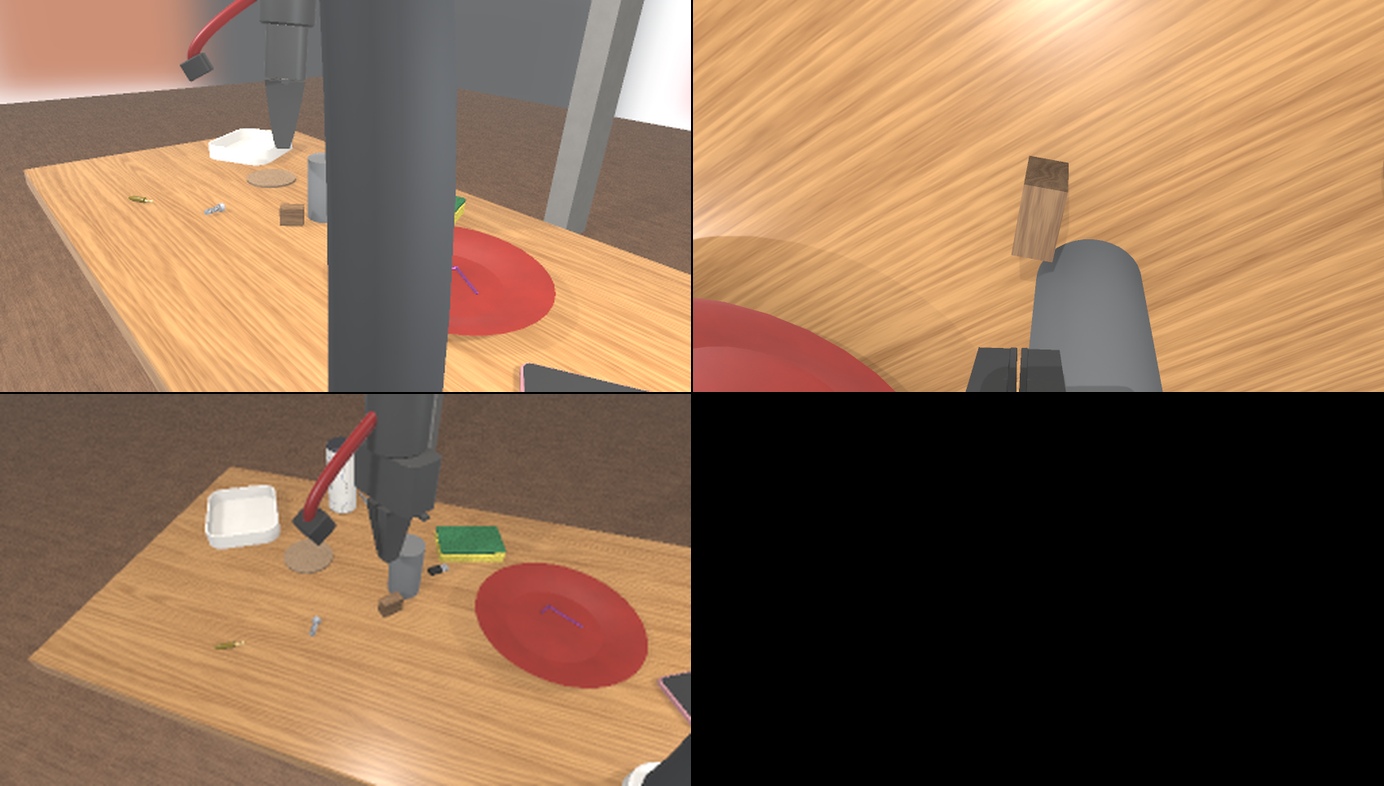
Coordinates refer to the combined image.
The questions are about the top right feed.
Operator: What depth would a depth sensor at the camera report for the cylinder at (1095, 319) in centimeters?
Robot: 18.8 centimetres.
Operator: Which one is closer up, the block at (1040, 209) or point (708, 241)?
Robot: The block at (1040, 209).
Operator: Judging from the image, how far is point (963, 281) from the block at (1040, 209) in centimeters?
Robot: 7.4 centimetres.
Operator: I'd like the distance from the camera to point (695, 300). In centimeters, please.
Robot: 23.9 centimetres.
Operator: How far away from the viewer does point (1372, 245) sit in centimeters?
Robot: 22.7 centimetres.
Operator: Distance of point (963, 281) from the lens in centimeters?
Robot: 25.1 centimetres.
